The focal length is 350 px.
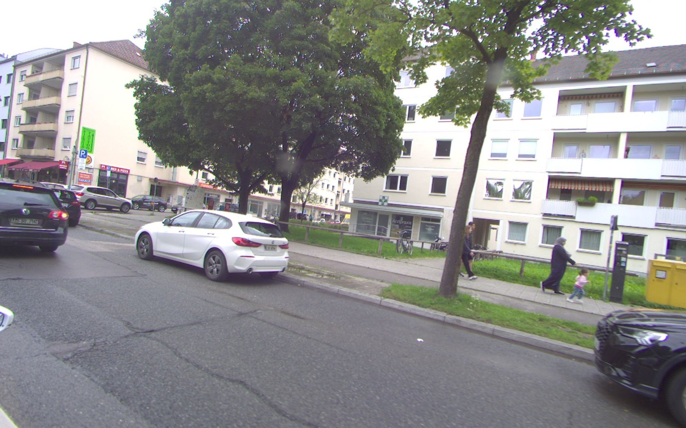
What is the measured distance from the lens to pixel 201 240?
25.2 ft

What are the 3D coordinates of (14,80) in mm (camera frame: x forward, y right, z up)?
(44678, -41812, 17426)

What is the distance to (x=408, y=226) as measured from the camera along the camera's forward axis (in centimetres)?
2975

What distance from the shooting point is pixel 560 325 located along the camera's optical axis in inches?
277

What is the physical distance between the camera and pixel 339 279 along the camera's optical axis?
9.10 metres

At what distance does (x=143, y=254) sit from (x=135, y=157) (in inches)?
1464

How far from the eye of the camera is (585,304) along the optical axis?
9211 mm

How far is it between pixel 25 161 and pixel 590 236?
57629mm

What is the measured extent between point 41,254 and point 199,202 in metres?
16.5

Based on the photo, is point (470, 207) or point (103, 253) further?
point (103, 253)

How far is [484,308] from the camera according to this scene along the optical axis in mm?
7185

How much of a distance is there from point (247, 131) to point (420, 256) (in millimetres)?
10297

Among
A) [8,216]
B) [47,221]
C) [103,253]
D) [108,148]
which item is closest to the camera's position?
[8,216]

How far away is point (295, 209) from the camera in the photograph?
64230 mm

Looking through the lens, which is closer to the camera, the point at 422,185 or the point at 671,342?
the point at 671,342

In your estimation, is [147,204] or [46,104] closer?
[147,204]

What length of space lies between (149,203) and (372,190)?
21.4 m

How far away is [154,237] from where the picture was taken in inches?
338

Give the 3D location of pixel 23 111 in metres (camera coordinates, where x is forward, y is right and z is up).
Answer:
(42.80, -39.01, 13.10)

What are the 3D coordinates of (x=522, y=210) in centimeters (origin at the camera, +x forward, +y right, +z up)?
(2551, 1288, 89)

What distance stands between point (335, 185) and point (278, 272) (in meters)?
67.3

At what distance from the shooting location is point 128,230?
1418cm

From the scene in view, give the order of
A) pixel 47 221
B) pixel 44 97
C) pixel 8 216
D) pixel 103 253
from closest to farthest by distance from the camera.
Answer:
1. pixel 8 216
2. pixel 47 221
3. pixel 103 253
4. pixel 44 97
